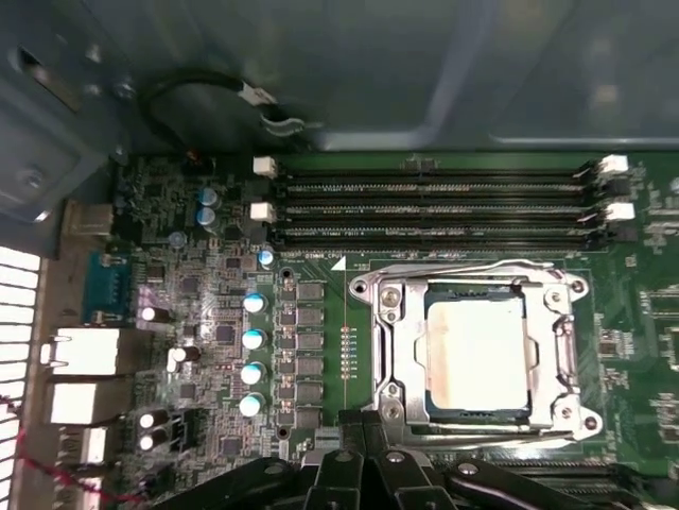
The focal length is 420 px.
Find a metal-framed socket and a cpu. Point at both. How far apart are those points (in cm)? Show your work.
Metal-framed socket: at (386, 350), depth: about 17.3 cm
Cpu: at (475, 356), depth: about 16.9 cm
Gap in the image plane: about 3.6 cm
Depth gap = 17.3 - 16.9 = 0.4 cm
Distance = sqrt(gap in the image plane^2 + depth gap^2) = sqrt(3.6^2 + 0.4^2) = 3.6 cm
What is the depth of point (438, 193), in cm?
18.8
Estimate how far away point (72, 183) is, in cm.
14.1
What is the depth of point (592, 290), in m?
0.181
